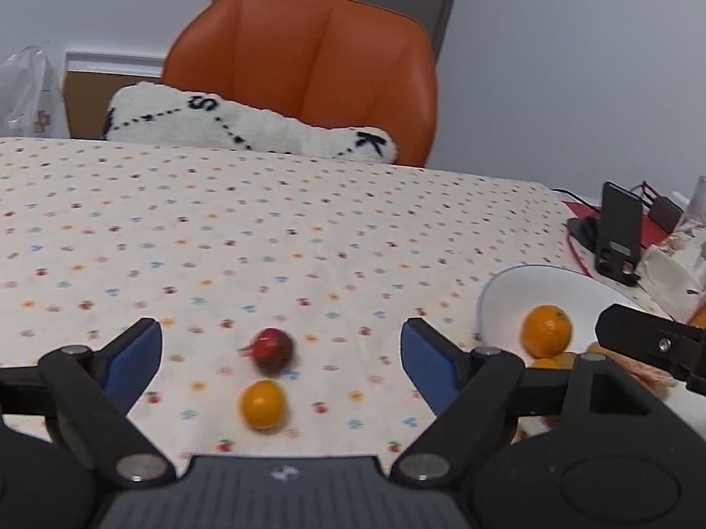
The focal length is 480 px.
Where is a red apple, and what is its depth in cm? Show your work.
Pixel: (272, 347)
Opposite edges: (256, 366), (287, 334)
Apparent size = √((287 − 256)² + (366 − 334)²) = 45 px
Physical size ≈ 2.5 cm
Depth = focal length × physical size ÷ apparent size = 480 × 2.5 ÷ 45 = 26.7 cm
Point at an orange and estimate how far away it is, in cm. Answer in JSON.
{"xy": [545, 335], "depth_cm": 29.1}
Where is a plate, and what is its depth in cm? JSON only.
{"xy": [513, 292], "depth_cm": 32.9}
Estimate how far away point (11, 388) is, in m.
0.09
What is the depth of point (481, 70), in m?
1.53
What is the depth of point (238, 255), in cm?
35.9
